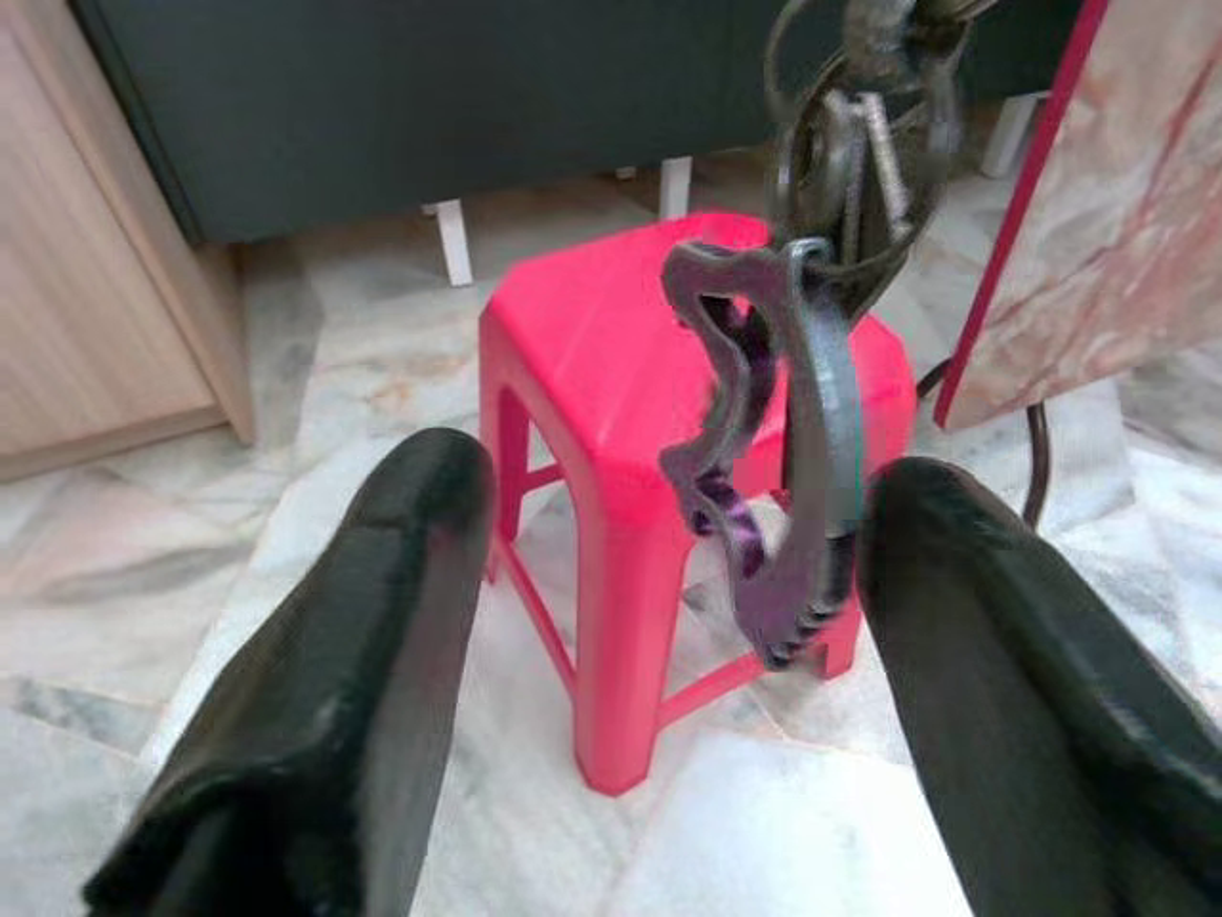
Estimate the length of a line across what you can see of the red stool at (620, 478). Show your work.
True span ≈ 54.3 cm
Opposite edges: (618, 791), (623, 234)
Span in pixels = √((623 − 618)² + (791 − 234)²) = 557 px
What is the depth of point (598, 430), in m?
0.520
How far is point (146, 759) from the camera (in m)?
0.820
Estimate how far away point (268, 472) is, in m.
1.075
